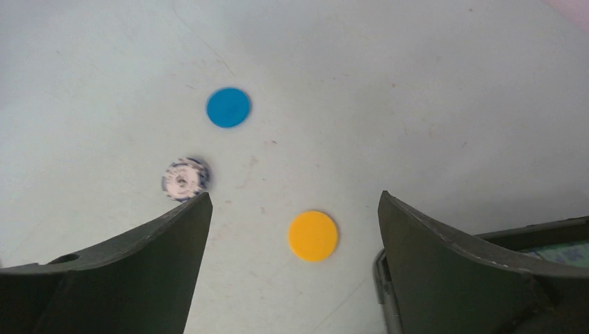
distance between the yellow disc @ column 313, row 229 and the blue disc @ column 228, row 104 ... 0.17 metres.
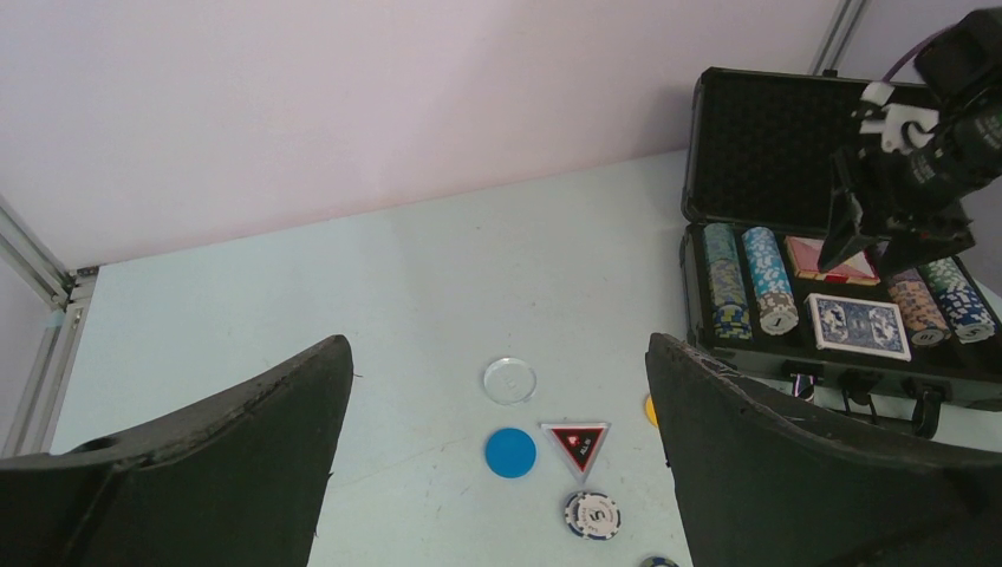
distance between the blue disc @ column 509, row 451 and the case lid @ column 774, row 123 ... 0.54 metres.
